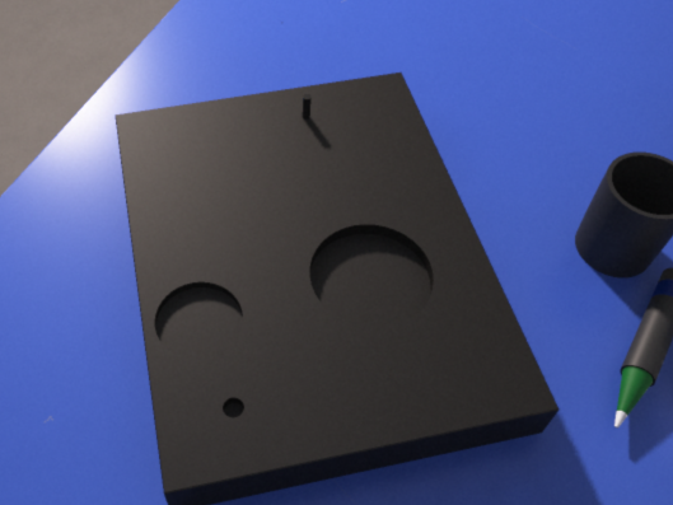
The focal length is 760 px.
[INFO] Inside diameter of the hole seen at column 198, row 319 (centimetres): 4 centimetres
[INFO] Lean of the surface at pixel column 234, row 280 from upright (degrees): 90°
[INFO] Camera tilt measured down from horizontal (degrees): 55°
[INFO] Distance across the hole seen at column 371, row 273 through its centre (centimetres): 5 centimetres
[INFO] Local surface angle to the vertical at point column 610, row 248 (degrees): 2°
